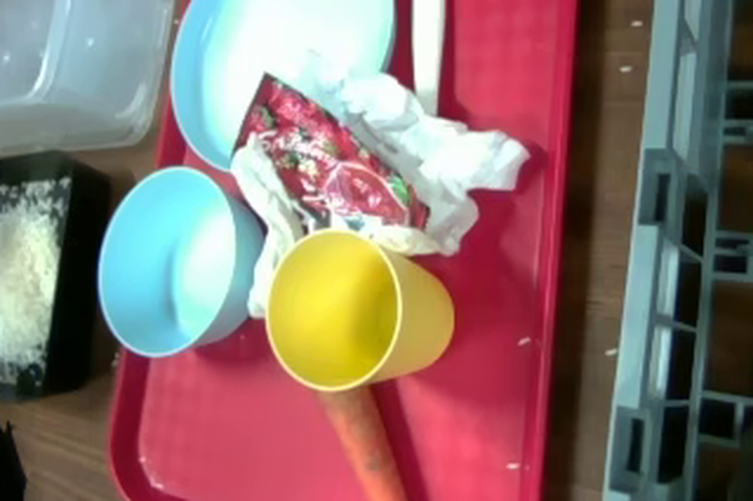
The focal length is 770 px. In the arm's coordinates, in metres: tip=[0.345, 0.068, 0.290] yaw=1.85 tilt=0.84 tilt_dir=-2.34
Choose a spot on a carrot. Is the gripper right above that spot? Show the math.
Carrot: at (356, 436)
Spot straight below the gripper: (677, 414)
Gap right in the picture ≈ -0.165 m
Gap up in the picture ≈ -0.014 m
Picture right, in the arm's axes = (cos(yaw), sin(yaw)) = (cos(1.85), sin(1.85)) = (-0.276, 0.961)
Picture up, in the arm's axes = (-sin(yaw), cos(yaw)) = (-0.961, -0.276)
Move = gap right · picture right + gap up · picture up = -0.165 · (-0.276, 0.961) + (-0.014) · (-0.961, -0.276) = (0.059, -0.155) m
Target = tip + move = (0.345, 0.068) + (0.059, -0.155) = (0.404, -0.087) m
Length of the move = √(0.059² + (-0.155)²) = 0.166 m
Lined up (within 0.02 m)? 0.166 ≥ 0.02, so no
